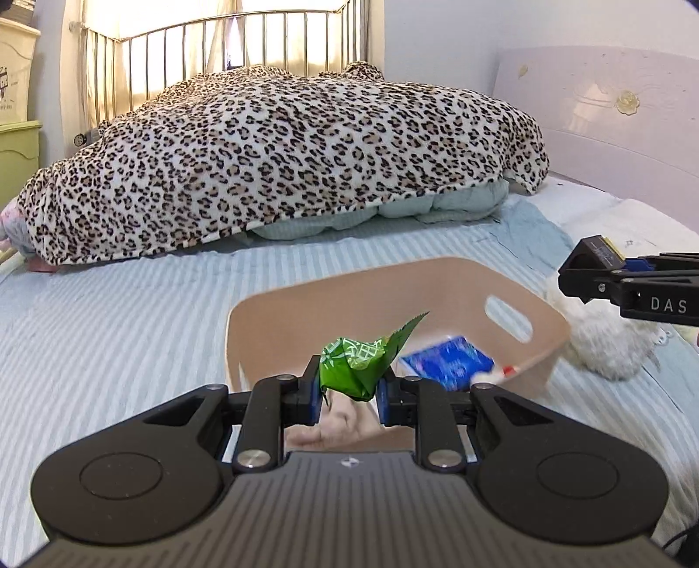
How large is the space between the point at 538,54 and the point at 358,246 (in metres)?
1.221

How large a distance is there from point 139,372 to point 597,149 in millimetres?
1350

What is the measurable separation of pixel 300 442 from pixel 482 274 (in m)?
0.282

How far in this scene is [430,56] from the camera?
1.164 metres

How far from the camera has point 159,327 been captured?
437mm

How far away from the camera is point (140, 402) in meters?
0.311

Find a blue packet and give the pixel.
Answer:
(448, 365)

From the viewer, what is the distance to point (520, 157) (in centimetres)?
77.9

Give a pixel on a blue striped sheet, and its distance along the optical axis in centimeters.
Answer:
[109, 328], 42.5 centimeters

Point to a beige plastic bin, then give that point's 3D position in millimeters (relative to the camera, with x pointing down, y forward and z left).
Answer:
(542,363), at (64, 231, -158)

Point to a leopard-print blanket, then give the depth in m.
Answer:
[284, 162], 0.625 m

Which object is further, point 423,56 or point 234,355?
point 423,56

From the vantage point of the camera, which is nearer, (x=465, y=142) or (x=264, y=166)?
(x=264, y=166)

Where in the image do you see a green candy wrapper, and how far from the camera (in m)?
(354, 365), 0.120 m

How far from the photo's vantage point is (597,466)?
0.046m

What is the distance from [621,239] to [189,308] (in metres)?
0.890

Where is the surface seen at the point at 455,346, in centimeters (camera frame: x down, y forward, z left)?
(7.1, 36.6, -12.3)

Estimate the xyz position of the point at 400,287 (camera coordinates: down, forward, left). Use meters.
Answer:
(0.002, 0.392, -0.060)

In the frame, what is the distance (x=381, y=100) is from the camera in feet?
2.193

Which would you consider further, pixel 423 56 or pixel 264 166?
pixel 423 56

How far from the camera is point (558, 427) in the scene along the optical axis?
6.2cm

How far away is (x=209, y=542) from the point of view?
0.036 meters
